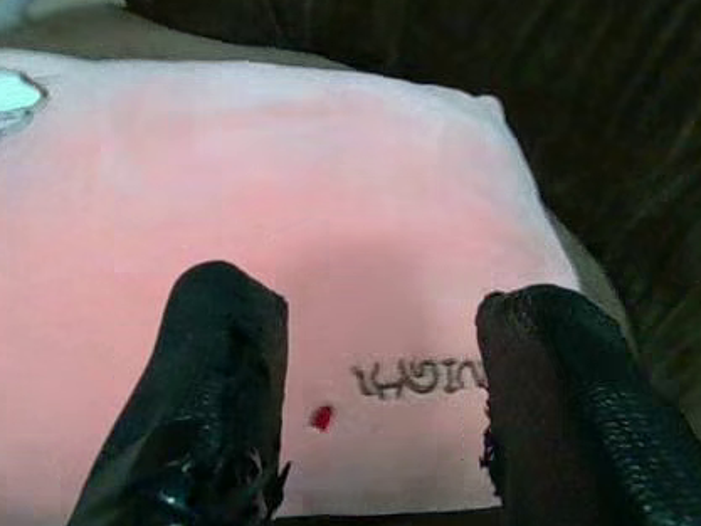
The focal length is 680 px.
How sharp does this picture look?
Rather soft and grainy
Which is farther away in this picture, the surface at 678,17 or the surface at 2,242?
the surface at 678,17
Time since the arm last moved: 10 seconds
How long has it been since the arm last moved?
It has been 10 seconds since the arm last moved.
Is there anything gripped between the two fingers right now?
No, nothing is gripped
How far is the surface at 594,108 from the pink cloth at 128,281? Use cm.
~42.0 cm
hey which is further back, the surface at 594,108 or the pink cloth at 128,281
the surface at 594,108
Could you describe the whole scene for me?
Two dark gripper fingers reach in from the bottom over a soft, pale pink surface that looks like a pillow or cushion. It has dark lettering and a small red mark on it, and a pale turquoise patch shows at the left edge. The background at the upper right is dark brown.
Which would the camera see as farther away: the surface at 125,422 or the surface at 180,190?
the surface at 180,190
